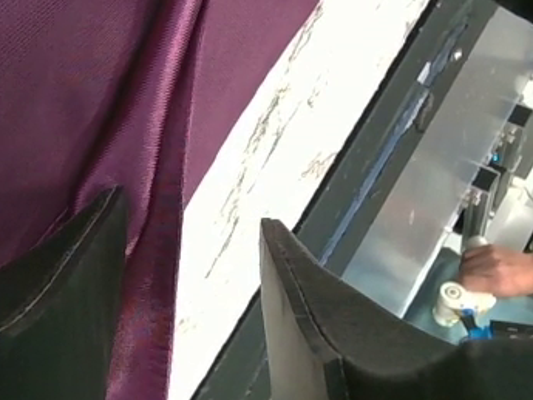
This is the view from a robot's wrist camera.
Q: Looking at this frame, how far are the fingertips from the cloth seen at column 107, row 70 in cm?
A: roughly 4.5 centimeters
